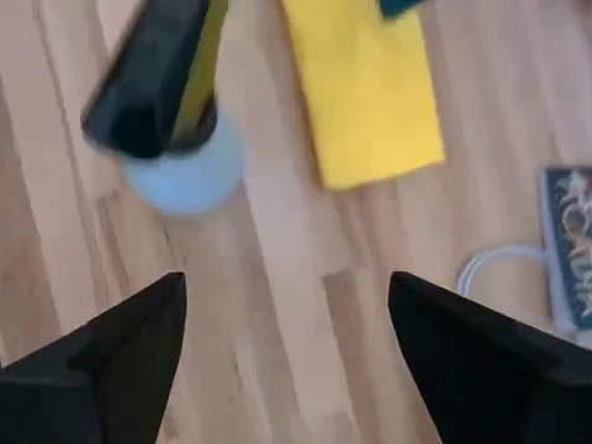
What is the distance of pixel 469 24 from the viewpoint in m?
0.40

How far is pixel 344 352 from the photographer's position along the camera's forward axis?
1.182ft

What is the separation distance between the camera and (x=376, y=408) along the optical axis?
0.36 metres

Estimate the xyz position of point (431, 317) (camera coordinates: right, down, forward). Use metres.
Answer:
(0.029, 0.020, 0.089)

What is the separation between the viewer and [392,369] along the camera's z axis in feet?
1.21

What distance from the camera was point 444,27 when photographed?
39.6 centimetres

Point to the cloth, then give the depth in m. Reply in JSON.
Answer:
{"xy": [364, 85], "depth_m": 0.348}

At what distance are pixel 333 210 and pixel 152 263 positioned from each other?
164 mm

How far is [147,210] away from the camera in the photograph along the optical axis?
32.8 cm

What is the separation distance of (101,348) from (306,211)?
0.991ft

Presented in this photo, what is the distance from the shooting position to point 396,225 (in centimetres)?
37.6

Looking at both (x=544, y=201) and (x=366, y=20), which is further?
(x=544, y=201)

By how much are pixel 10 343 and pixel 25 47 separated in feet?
0.80

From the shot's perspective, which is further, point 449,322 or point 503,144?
point 503,144

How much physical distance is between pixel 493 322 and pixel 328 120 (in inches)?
11.13

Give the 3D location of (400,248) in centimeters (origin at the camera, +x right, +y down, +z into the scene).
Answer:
(9.4, 2.4, 37.6)

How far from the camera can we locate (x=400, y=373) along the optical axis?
37.0 cm

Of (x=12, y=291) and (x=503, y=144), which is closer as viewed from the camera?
(x=12, y=291)
